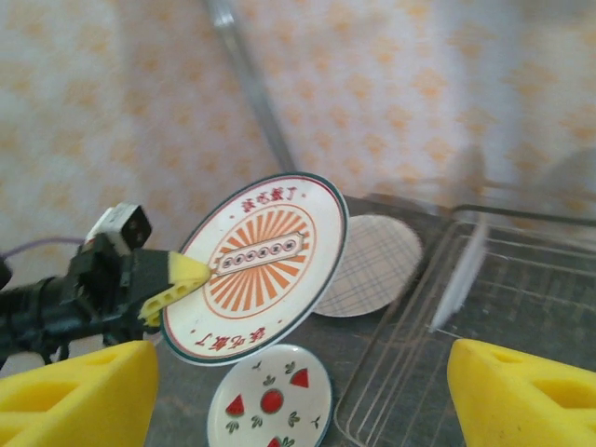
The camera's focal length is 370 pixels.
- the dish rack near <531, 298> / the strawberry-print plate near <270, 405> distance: 43 cm
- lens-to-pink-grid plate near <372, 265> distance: 68 cm
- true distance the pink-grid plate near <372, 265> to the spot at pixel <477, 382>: 61 cm
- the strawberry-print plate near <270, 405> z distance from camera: 56 cm
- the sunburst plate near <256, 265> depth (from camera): 30 cm
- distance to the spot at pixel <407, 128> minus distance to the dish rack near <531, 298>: 12 cm
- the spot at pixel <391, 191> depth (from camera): 81 cm
